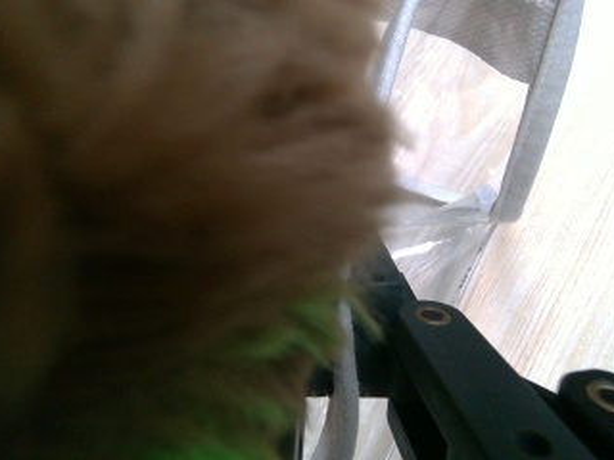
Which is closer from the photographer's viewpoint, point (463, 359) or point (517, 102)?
point (463, 359)

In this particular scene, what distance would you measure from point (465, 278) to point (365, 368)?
0.584 ft

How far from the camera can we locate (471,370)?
0.201ft

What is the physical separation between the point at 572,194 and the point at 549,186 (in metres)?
0.013

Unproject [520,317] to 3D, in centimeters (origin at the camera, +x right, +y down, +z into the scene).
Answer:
(11.1, 4.5, 21.9)

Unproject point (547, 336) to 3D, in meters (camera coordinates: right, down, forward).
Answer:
(0.120, 0.053, 0.211)

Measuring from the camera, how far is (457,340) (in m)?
0.069

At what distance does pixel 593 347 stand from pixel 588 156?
0.117m

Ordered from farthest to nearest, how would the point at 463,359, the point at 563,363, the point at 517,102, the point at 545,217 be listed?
the point at 517,102
the point at 545,217
the point at 563,363
the point at 463,359

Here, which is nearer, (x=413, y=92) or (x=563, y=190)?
(x=563, y=190)

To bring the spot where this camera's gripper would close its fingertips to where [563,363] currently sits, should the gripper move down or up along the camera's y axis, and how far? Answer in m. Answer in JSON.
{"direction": "down", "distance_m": 0.057}

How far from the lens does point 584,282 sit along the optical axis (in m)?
0.219

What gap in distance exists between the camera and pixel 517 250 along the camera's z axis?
0.237 metres

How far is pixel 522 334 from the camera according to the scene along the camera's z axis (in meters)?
0.214

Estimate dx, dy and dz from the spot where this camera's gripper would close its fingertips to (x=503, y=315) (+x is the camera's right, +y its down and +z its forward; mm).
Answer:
(97, 37, 108)

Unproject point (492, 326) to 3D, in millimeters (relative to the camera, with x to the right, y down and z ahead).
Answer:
(97, 51, 220)

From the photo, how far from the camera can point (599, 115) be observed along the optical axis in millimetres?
265

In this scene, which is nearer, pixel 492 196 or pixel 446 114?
pixel 492 196

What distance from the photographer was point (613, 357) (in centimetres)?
19.9

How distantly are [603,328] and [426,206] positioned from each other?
111 mm

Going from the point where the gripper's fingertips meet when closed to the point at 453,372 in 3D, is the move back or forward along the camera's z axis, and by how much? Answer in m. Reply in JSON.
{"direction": "back", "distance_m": 0.053}

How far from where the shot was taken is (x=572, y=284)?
8.67 inches

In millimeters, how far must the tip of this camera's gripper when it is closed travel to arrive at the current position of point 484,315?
146

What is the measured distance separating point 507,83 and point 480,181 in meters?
0.086

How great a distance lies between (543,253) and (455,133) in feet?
0.333

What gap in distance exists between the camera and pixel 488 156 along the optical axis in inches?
10.75

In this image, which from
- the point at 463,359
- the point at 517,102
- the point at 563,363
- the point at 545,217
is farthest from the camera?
the point at 517,102
